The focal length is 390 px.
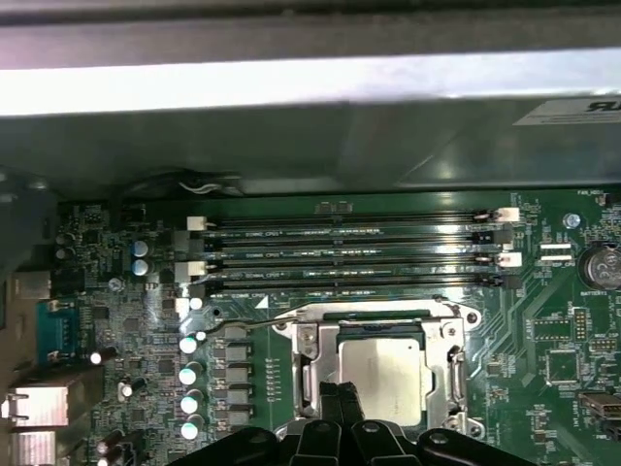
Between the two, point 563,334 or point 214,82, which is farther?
point 563,334

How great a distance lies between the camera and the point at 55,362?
0.184 meters

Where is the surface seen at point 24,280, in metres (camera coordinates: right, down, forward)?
(-0.125, 0.019, 0.166)

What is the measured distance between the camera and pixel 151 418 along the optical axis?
0.190 metres

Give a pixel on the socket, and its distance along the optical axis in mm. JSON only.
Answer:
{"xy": [463, 321], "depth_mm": 185}

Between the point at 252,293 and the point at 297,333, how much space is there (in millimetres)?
29

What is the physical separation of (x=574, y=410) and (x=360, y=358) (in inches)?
4.40

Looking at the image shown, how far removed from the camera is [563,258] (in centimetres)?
19.0

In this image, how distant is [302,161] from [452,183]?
0.275ft

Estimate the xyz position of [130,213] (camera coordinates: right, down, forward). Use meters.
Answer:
(-0.091, -0.012, 0.192)

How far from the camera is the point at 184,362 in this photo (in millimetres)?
190

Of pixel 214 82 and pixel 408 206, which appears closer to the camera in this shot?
pixel 214 82

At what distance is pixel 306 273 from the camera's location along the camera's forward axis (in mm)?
190

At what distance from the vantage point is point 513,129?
99 mm

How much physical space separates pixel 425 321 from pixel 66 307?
0.176 metres

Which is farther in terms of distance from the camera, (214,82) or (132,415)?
(132,415)

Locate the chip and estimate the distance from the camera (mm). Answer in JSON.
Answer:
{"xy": [384, 373], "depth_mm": 181}

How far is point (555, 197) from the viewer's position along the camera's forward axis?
191 millimetres

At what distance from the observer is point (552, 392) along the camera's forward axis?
0.619 ft

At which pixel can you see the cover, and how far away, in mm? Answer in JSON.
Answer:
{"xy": [446, 367], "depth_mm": 183}
